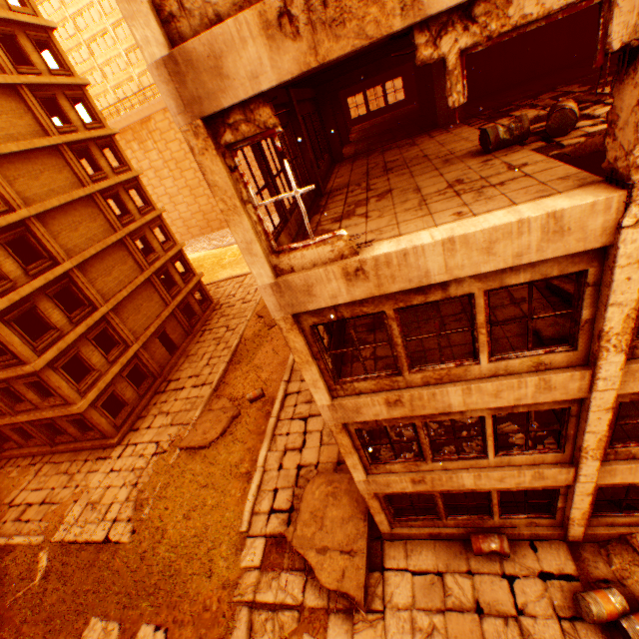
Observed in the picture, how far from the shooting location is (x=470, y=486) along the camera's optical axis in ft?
25.8

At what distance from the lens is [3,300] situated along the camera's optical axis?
14898 mm

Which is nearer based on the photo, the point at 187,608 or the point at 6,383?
the point at 187,608

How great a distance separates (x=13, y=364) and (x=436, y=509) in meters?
20.5

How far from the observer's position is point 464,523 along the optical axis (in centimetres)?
923

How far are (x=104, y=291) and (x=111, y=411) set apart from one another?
8082 mm

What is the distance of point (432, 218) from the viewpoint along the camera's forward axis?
17.2ft

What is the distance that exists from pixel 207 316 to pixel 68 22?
54.1m

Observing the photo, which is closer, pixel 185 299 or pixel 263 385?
pixel 263 385

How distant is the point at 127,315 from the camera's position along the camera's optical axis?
2159 centimetres

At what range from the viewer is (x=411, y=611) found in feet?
27.9

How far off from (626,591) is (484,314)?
8479mm

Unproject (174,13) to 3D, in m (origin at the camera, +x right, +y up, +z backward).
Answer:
(-1.58, 3.33, -3.47)

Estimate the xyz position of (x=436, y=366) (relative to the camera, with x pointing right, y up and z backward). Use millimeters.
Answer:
(2202, -890, -5996)

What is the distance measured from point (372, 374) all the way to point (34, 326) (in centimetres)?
2493

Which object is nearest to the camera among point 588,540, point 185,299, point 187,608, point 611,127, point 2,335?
point 611,127

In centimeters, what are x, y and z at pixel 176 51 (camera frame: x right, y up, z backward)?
(-160, 299, -356)

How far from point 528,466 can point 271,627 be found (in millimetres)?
8768

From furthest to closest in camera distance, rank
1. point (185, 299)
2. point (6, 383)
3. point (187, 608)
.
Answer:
point (185, 299) → point (6, 383) → point (187, 608)

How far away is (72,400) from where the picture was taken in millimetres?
17328

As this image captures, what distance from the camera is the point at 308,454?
13.4 m

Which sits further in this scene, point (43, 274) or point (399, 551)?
point (43, 274)

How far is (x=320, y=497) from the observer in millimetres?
11320
